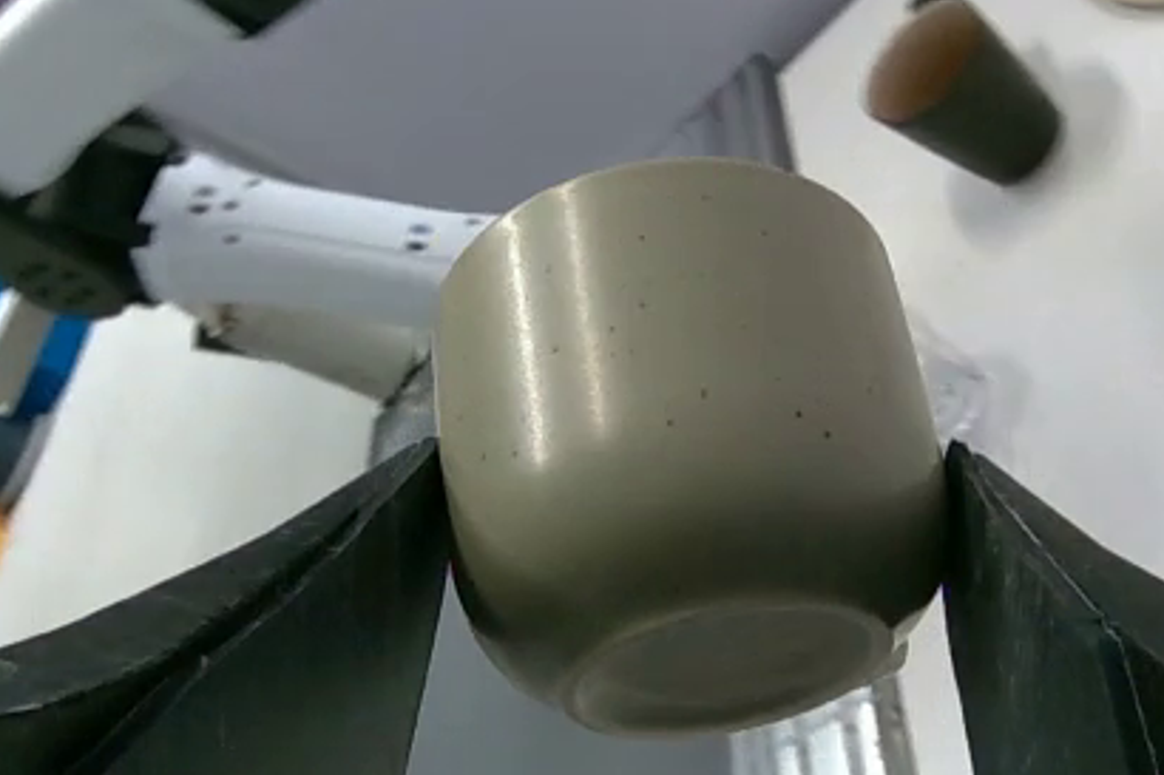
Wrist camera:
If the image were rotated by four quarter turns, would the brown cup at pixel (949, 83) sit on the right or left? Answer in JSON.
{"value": "right"}
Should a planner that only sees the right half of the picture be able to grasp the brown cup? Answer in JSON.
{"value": "yes"}
